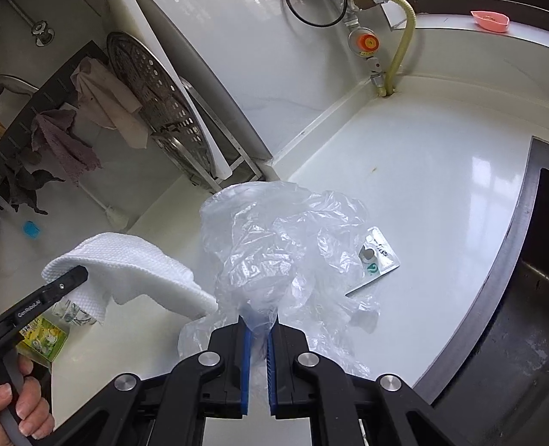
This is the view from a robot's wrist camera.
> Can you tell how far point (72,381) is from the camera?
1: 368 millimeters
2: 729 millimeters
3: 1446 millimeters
1
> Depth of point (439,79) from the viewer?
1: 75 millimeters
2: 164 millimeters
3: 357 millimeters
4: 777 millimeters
3
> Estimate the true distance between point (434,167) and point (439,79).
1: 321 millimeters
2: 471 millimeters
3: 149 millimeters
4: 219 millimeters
4
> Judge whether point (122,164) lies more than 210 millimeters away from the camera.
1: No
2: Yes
2
